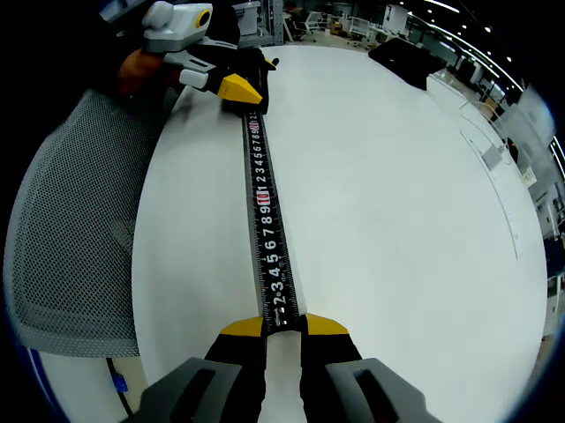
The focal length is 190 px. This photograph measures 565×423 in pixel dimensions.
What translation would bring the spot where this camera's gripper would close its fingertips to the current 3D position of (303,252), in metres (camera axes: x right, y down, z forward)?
(0.011, -0.040, 0.016)

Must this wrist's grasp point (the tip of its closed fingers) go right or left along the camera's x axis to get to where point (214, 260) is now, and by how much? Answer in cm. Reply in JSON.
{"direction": "left", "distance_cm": 5.8}

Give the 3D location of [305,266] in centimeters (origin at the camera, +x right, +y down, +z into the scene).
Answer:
(1.6, 3.2, 13.7)

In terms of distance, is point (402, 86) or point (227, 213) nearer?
point (227, 213)

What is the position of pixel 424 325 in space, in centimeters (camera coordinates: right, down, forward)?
(12.6, 9.1, 11.5)

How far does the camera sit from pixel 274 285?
0.115 meters

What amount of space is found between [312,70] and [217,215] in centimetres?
33.4

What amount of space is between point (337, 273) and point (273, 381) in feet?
0.325

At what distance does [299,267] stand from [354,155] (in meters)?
0.130

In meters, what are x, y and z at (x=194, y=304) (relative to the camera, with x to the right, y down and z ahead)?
(-0.070, 0.063, 0.125)

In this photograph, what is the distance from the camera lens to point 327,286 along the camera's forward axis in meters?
0.131

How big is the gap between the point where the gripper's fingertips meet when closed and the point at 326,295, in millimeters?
29

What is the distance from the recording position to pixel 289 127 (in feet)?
0.636

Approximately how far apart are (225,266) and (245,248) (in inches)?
0.84

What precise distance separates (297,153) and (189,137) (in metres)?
0.137

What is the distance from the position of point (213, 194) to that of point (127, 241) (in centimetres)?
10.8

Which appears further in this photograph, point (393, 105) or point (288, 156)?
point (393, 105)

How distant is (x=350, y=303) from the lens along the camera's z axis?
0.415 ft

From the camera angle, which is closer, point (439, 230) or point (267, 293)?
point (267, 293)

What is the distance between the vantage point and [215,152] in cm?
18.0

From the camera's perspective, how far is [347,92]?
0.233m

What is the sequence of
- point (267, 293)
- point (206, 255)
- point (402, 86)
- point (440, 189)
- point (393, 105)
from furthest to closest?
point (402, 86)
point (393, 105)
point (440, 189)
point (206, 255)
point (267, 293)

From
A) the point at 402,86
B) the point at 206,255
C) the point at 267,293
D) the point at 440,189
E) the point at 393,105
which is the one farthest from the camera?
the point at 402,86

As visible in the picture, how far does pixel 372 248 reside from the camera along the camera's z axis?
0.142 m

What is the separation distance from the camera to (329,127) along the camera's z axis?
0.195m

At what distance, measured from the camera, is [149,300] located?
0.405ft

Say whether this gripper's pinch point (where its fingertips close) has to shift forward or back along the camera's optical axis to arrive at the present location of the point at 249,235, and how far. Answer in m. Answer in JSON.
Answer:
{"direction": "forward", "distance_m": 0.020}
